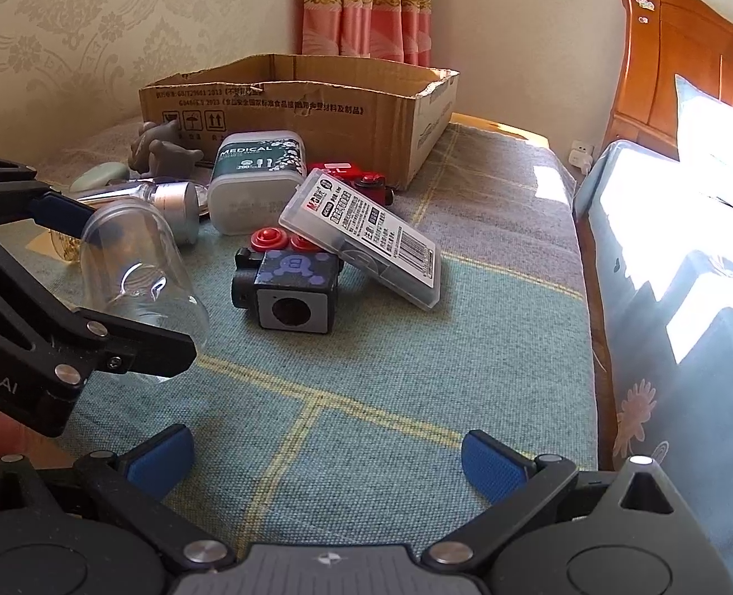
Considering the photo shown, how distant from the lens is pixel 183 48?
563 mm

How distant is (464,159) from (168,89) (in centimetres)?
28.8

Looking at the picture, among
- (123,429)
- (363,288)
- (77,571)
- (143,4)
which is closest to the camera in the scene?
(77,571)

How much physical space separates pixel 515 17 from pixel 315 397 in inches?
60.40

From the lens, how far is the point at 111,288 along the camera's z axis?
153 millimetres

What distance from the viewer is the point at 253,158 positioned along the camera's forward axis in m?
0.256

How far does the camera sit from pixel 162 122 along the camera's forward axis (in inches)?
12.87

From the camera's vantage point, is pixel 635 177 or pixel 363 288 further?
pixel 635 177

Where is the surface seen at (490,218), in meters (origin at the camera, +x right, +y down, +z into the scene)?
(0.093, -0.060, 0.300)

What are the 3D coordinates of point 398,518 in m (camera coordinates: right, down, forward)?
(0.012, 0.076, 0.129)

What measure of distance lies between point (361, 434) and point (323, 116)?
9.21 inches

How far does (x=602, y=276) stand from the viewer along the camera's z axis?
965 mm

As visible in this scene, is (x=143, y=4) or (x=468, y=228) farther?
(x=143, y=4)

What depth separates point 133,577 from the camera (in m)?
0.041

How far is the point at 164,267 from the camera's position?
166 millimetres

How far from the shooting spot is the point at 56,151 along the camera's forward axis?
15.41 inches

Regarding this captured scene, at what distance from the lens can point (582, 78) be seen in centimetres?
120.3

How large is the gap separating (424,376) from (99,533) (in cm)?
15.0

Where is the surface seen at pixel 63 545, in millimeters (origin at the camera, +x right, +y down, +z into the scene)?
(-46, 38, 43)

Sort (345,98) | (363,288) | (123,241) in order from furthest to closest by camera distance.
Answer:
(345,98), (363,288), (123,241)

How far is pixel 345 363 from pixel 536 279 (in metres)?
0.141

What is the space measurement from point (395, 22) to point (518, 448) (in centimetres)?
115.9

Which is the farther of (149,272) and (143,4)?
(143,4)
